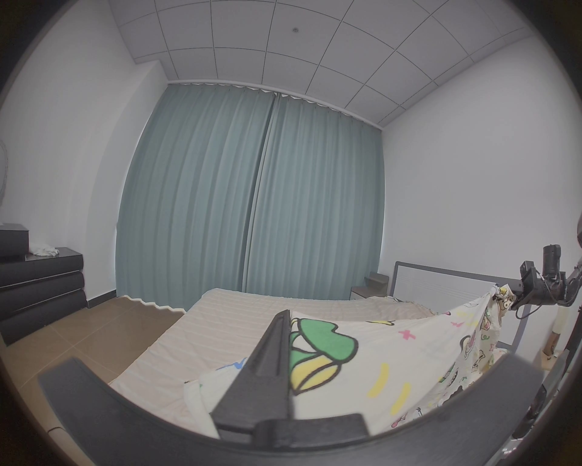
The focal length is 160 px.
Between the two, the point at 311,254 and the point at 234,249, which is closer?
the point at 234,249

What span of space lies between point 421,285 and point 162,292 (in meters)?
2.783

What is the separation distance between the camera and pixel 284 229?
169.7 cm

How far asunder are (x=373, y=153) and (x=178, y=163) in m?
2.577

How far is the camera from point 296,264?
172.2 centimetres

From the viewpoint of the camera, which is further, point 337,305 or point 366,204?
point 366,204

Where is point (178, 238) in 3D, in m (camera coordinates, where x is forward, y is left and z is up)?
(1.466, 1.189, -0.058)

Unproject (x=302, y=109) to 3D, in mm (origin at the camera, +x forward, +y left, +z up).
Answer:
(1779, -171, 1668)

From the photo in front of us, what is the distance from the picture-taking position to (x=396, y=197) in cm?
179.3

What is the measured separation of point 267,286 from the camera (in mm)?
1637

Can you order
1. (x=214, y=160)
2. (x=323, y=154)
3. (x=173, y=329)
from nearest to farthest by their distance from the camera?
(x=173, y=329) < (x=214, y=160) < (x=323, y=154)

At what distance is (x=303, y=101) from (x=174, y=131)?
1.724 meters

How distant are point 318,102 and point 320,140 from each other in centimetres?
66.3

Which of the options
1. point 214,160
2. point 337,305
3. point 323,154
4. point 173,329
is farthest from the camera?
point 323,154

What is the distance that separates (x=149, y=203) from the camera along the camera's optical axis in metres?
1.366

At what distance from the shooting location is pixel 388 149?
194.5 centimetres

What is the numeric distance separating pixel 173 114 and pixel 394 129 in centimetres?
304.5

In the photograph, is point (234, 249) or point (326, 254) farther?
point (326, 254)

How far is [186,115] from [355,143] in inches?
89.03

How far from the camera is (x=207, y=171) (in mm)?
1524

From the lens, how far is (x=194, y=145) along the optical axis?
1.477 metres

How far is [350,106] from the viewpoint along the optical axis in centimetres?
180.2

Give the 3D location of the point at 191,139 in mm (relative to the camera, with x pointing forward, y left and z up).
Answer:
(1466, 1146, 1076)
